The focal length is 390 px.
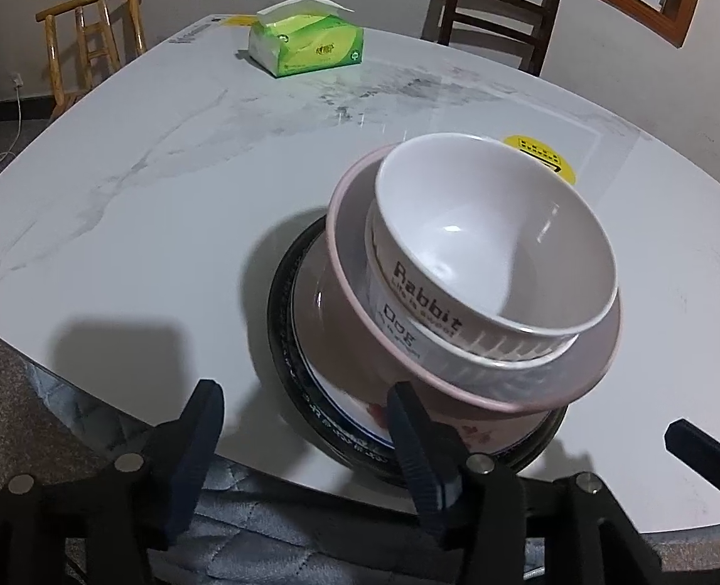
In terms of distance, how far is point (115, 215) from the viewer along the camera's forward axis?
0.272 m

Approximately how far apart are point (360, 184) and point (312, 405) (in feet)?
0.358

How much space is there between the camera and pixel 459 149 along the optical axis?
183 millimetres

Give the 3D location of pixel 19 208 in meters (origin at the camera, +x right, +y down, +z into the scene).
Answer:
(-0.333, -0.084, 0.263)

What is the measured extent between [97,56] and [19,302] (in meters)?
1.286

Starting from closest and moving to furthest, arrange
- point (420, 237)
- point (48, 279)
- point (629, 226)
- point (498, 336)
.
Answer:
point (498, 336), point (420, 237), point (48, 279), point (629, 226)

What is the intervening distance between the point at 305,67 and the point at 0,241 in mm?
413

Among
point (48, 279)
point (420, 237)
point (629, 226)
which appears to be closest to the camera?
point (420, 237)

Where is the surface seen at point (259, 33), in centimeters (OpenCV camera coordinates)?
(-11.9, -34.0, 40.8)

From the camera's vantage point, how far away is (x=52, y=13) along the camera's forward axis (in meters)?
0.720

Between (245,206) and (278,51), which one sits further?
(278,51)

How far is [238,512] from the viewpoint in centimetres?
21.8

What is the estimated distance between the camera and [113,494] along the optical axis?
5.8cm

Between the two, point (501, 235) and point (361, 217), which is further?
point (501, 235)

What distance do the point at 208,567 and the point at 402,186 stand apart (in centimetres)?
24.9

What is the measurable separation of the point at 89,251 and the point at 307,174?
0.198 metres

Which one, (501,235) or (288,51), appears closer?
(501,235)

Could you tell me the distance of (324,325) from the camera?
20.2 centimetres

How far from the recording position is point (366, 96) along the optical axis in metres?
0.426

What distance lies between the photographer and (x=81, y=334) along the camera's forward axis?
0.212 metres

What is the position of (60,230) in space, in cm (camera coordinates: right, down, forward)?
(-25.6, -5.4, 25.5)

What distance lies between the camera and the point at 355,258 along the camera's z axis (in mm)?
160

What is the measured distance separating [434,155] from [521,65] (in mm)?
1197
